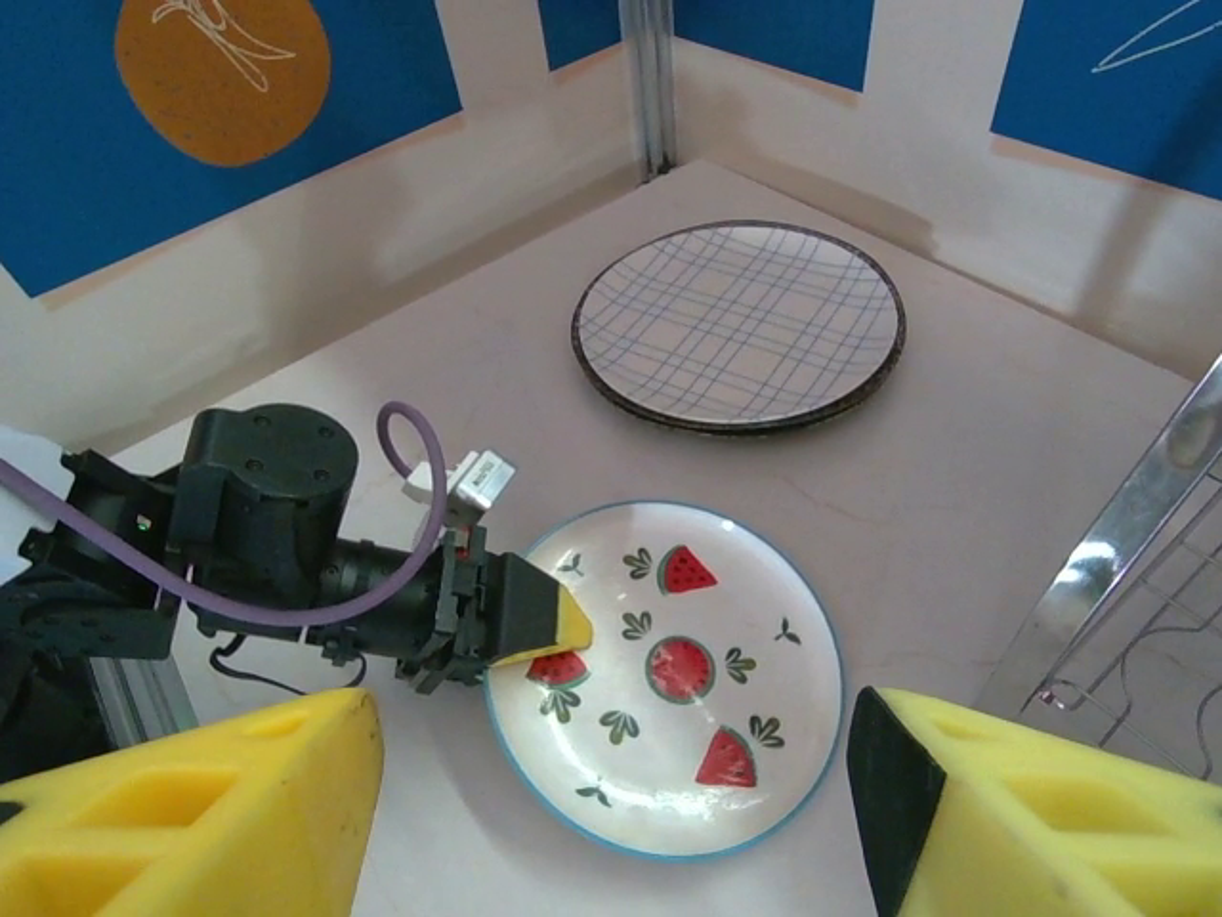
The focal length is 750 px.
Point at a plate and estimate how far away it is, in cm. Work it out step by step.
Location: (680, 736)
Edge pixels: (615, 847), (726, 517)
Span in the image = sqrt((726 - 615)**2 + (847 - 517)**2) = 348 px
Actual span ~ 20.5 cm
Depth = focal length * actual span / span in the image = 750 * 20.5 / 348 = 44.2 cm
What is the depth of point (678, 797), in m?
0.392
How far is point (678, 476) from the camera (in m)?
0.555
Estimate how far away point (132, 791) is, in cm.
6.9
